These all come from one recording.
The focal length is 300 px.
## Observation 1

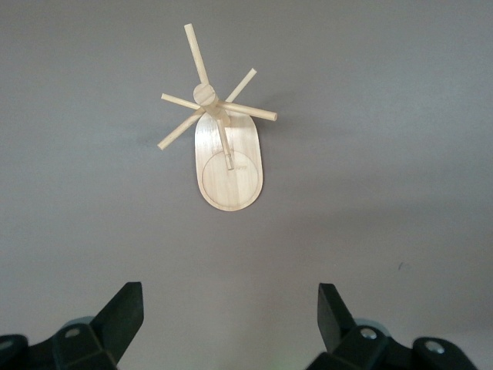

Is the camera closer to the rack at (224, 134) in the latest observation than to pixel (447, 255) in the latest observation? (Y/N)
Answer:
Y
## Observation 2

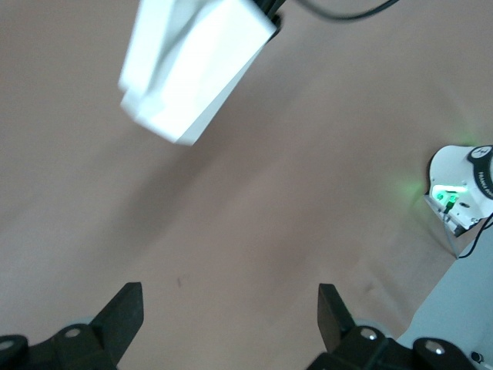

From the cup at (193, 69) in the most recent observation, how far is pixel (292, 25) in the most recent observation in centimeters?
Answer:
About 50.5 cm apart.
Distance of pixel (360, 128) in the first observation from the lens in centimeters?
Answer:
Looks like 62.4 cm.
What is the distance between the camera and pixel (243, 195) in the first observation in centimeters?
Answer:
Looks like 62.9 cm.
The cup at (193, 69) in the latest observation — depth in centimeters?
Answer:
I'd estimate 25.3 cm.
